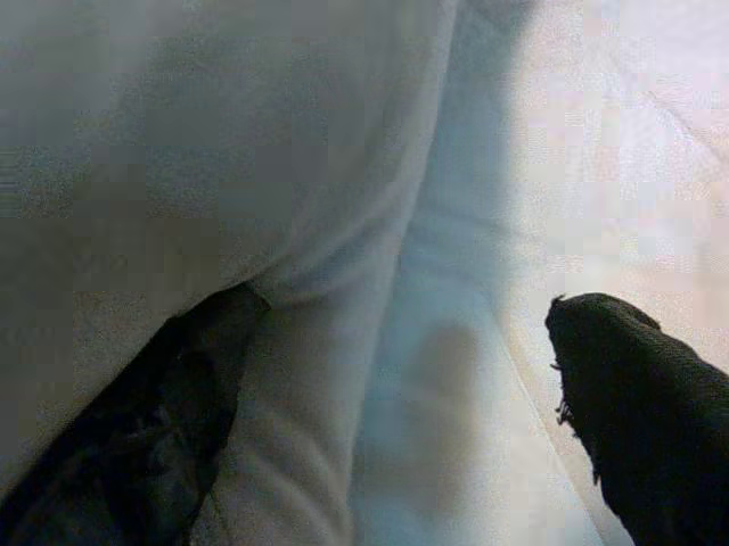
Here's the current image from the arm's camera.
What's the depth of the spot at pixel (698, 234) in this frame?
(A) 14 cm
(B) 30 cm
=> (A)
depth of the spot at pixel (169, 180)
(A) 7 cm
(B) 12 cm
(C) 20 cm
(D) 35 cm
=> (A)
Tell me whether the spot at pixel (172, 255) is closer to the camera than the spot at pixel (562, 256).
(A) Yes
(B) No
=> (A)
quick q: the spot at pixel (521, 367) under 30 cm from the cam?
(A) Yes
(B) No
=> (A)
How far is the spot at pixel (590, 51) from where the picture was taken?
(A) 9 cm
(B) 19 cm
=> (B)
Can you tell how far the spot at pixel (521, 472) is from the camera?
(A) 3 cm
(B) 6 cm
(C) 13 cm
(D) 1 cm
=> (C)
